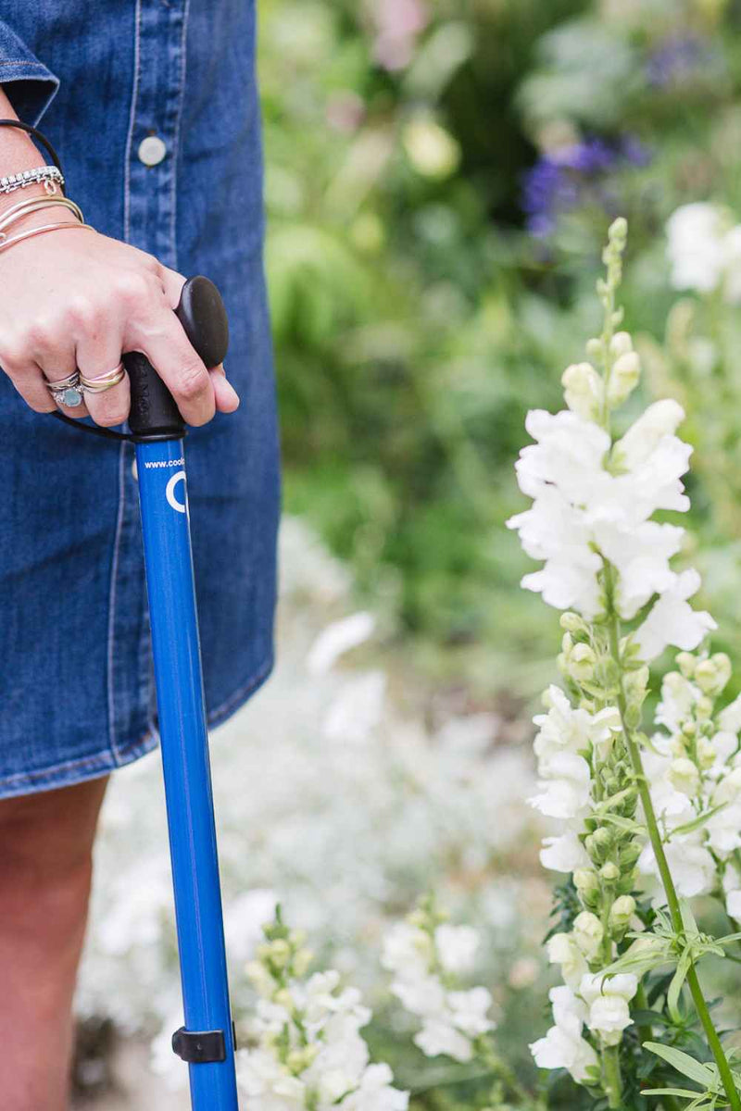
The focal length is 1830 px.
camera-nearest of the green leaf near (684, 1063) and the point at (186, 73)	the green leaf near (684, 1063)
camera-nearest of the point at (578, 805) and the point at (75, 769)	the point at (578, 805)
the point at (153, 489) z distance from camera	820 millimetres
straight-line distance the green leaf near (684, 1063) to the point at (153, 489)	340 millimetres
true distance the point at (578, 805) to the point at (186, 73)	421 millimetres
